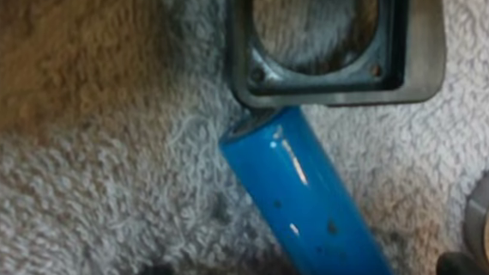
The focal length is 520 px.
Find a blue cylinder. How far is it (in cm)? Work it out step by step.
Location: (273, 151)
Edge pixels: (287, 254), (358, 213)
Span in pixels = √((358 − 287)² + (254 − 213)²) = 82 px
Actual span ≈ 1.6 cm
Distance from the camera = focal length × actual span / span in pixels = 520 × 1.6 / 82 = 10.1 cm
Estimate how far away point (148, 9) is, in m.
0.10
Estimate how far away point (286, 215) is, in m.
0.10
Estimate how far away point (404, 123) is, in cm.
11.7
